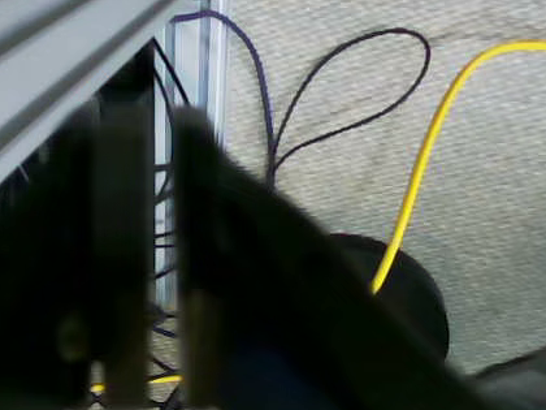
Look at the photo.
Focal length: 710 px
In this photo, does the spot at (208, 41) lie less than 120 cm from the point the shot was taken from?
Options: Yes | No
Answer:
Yes
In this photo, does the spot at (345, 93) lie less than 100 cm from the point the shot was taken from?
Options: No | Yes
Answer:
Yes
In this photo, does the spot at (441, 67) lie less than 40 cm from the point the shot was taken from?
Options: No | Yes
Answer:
No
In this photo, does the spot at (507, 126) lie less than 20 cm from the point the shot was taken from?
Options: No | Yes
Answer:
No
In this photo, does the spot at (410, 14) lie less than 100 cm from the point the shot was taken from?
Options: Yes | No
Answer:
Yes
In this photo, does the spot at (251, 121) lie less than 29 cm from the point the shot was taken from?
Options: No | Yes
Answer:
No
